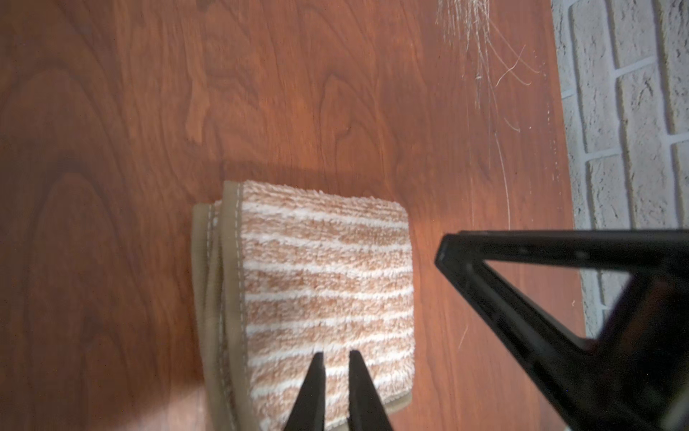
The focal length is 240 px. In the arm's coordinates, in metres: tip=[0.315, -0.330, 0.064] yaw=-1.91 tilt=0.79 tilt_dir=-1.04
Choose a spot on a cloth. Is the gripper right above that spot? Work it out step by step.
Cloth: pixel (302, 276)
Going straight down, the gripper lands at: (310, 335)
Offset right in the image: about -0.005 m
Offset up in the image: about 0.027 m
Image right, in the arm's axes = (cos(yaw), sin(yaw)) = (cos(-1.91), sin(-1.91)) = (-0.333, -0.943)
Image up, in the arm's axes = (-sin(yaw), cos(yaw)) = (0.943, -0.333)
Move = offset right * image right + offset up * image up = -0.005 * (-0.333, -0.943) + 0.027 * (0.943, -0.333) = (0.027, -0.004) m
Goal = tip + move = (0.315, -0.330) + (0.027, -0.004) = (0.342, -0.334) m
Distance to move = sqrt(0.027^2 + (-0.004)^2) = 0.027 m
Lined up (within 0.02 m)? 0.027 >= 0.02, so no
